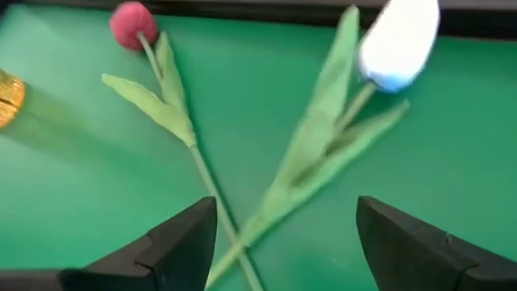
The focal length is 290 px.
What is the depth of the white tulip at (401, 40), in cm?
14.5
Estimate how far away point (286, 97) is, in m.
0.19
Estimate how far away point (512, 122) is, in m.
0.14
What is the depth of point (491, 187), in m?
0.13
